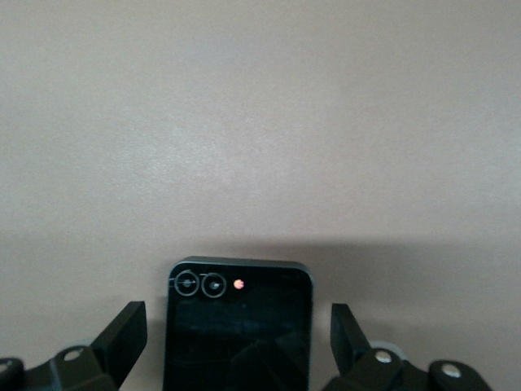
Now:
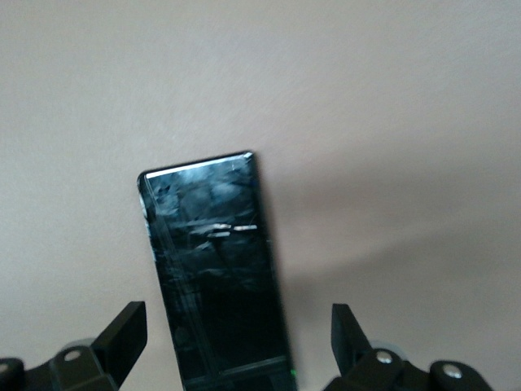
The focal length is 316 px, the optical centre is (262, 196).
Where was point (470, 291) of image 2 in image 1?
out of view
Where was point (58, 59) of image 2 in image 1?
[107, 144]
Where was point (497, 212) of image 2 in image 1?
out of view
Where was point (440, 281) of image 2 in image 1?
out of view
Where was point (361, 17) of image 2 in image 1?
[428, 232]
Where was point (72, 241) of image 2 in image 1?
[32, 336]
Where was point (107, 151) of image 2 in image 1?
[116, 256]
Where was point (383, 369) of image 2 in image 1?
on the gripper
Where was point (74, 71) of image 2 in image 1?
[118, 161]
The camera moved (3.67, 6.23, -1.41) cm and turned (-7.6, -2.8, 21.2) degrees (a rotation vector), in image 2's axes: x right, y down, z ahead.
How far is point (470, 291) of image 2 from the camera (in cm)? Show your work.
Match in image 1: out of view, so can't triangulate
Depth by eye ≈ 18.3 cm
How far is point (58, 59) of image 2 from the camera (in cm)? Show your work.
Match in image 1: (107, 144)
Lens distortion: small
Corrected for the turn = (107, 144) rotated by (7.6, 2.8, -21.2) degrees = (107, 160)
Shift in y = 160 - 59 = 101 px
Pixels from centre = 160 - 196 = -36 px
Depth = (focal length × move down - pixels from centre × move ahead) / shift = (316 × 6.23 - (-36) × (-1.41)) / 101 = (1968.68 - 50.76) / 101 = 1917.92 / 101 = 19.0 cm
